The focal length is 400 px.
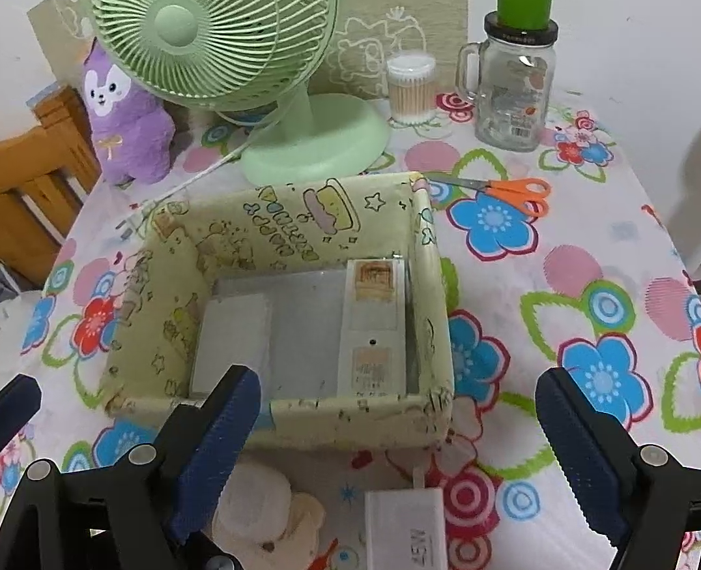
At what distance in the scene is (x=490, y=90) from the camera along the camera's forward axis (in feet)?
1.127

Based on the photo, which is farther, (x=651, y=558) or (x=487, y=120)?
(x=487, y=120)

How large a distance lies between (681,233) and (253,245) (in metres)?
0.927

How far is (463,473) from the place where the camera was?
23.3 centimetres

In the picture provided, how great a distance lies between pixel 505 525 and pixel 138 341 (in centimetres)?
26.0

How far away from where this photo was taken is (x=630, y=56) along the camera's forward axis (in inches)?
15.47

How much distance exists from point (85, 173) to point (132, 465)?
64.6cm

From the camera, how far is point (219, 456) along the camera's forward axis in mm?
87

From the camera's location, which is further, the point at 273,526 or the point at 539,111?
the point at 539,111

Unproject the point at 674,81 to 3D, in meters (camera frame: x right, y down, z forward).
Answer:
(0.490, -0.313, 0.405)

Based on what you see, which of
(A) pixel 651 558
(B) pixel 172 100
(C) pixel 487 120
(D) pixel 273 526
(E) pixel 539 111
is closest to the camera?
(A) pixel 651 558

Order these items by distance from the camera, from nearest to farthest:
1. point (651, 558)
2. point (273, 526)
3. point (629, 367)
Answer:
point (651, 558) → point (273, 526) → point (629, 367)

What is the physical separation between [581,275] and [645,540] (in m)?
0.293

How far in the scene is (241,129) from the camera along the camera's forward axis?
1.656 ft

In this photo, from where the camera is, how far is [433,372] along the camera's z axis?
0.581ft

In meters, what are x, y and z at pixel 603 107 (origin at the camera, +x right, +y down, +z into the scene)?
(0.377, -0.267, 0.474)

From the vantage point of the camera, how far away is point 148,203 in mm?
445

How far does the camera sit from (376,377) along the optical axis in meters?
0.253

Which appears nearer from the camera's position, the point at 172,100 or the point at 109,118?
the point at 172,100

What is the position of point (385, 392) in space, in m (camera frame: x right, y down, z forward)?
(0.021, 0.068, 0.246)

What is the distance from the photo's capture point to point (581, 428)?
0.259ft

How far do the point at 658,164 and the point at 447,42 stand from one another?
1.523 ft

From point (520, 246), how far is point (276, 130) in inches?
11.70
